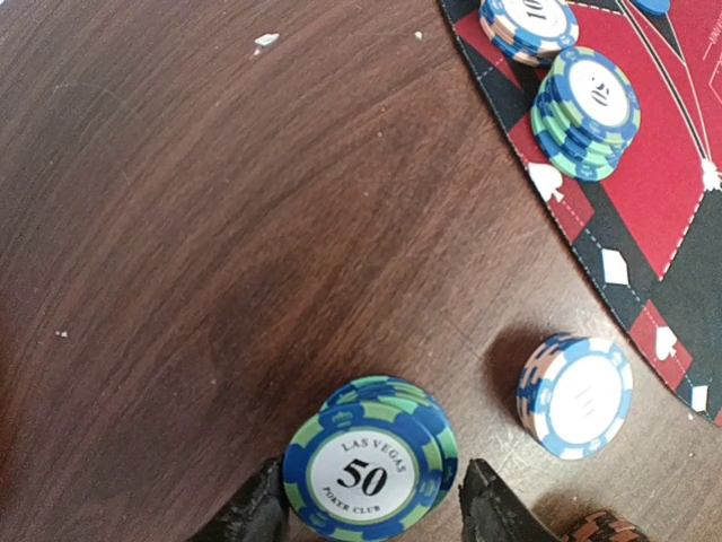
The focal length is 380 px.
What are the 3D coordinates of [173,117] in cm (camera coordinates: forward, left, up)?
(11.0, 6.8, 5.6)

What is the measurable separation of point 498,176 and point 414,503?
0.102m

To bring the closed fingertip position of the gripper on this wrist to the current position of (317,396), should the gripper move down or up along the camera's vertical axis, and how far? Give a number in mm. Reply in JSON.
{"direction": "up", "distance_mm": 18}

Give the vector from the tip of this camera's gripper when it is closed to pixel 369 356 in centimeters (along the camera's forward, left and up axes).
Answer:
(2.0, 0.2, 3.1)

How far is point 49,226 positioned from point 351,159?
114mm

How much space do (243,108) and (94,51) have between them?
81mm

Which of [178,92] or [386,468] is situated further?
[178,92]

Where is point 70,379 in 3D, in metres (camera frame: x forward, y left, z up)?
(0.103, 0.108, -0.035)

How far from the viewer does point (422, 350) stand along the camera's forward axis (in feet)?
0.377

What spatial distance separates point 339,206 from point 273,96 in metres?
0.045

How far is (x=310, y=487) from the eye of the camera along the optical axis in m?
0.082

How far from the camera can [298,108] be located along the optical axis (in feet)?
0.373

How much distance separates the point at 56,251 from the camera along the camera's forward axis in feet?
0.343

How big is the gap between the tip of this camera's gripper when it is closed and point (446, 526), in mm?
46

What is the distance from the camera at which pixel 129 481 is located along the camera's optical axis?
0.342ft

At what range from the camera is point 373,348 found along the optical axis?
114 millimetres

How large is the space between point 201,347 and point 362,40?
0.117 meters

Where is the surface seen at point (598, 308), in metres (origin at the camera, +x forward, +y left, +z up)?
(0.121, -0.082, -0.009)

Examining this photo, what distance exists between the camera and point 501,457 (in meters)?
0.116

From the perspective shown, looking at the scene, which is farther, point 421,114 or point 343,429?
point 421,114

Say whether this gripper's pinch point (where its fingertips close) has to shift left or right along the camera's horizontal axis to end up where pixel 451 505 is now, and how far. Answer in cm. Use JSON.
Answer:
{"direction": "right", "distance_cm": 2.7}

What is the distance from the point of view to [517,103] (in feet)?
0.388

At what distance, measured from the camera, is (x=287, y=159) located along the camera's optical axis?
0.113 metres

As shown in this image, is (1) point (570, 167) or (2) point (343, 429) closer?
(2) point (343, 429)

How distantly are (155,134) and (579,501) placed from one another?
20.9 centimetres
